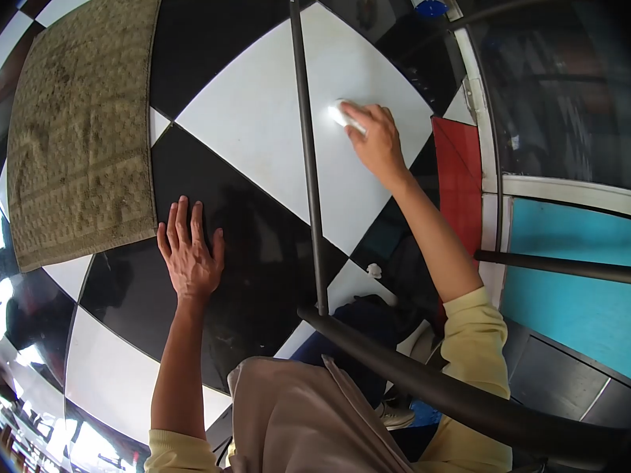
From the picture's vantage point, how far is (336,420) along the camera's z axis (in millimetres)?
218

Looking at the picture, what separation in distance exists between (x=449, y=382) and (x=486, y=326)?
12.3 cm

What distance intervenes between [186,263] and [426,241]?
0.359 meters

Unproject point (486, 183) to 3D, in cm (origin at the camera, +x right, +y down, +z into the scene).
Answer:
(49.2, -15.1, 55.8)

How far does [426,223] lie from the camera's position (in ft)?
1.054

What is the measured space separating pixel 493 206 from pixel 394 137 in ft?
1.404

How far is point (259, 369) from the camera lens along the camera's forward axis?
323mm

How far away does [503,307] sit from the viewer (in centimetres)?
54.5

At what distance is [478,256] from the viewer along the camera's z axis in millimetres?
609

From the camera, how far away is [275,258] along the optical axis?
2.724 feet

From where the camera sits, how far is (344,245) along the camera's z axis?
456mm

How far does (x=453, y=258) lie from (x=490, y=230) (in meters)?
0.402

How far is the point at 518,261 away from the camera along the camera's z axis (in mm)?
522

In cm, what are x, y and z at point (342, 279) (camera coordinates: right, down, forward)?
(5.3, 8.3, 46.3)

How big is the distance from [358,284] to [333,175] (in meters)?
0.213

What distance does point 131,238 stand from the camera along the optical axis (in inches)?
12.61

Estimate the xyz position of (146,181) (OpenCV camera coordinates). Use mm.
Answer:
(-270, -88, 314)
